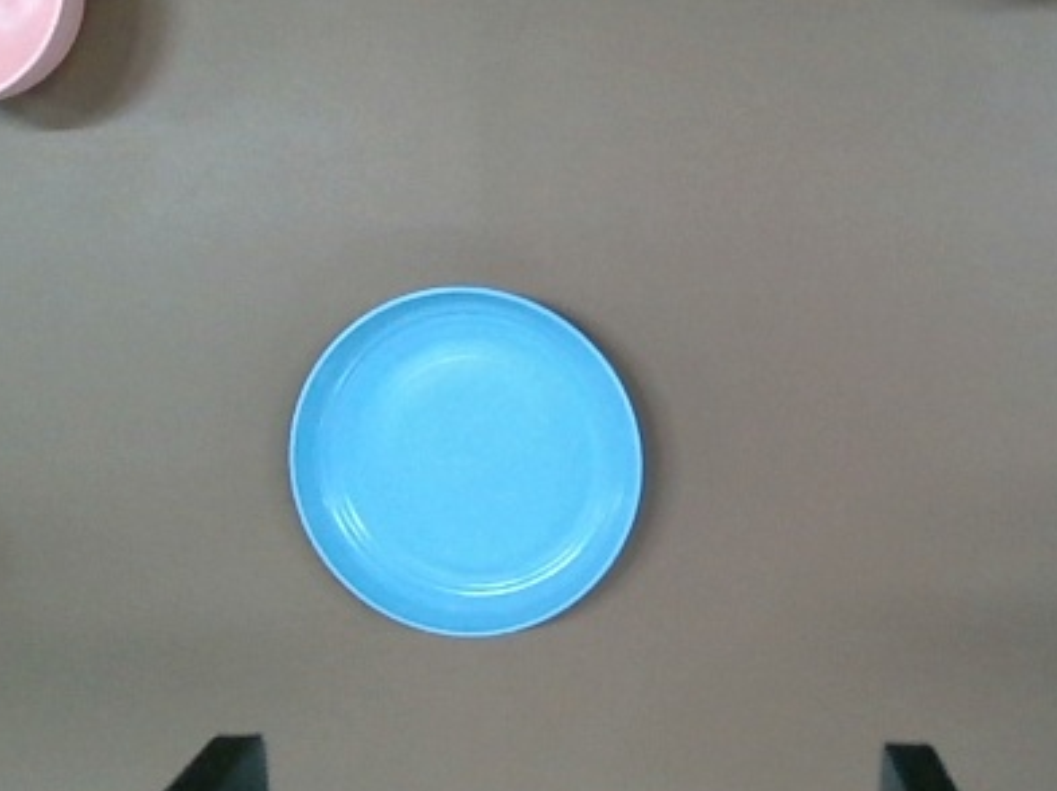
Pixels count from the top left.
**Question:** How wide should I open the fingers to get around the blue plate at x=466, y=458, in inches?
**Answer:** About 7.9 in.

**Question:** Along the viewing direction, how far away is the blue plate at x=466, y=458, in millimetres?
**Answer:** Maybe 600 mm.

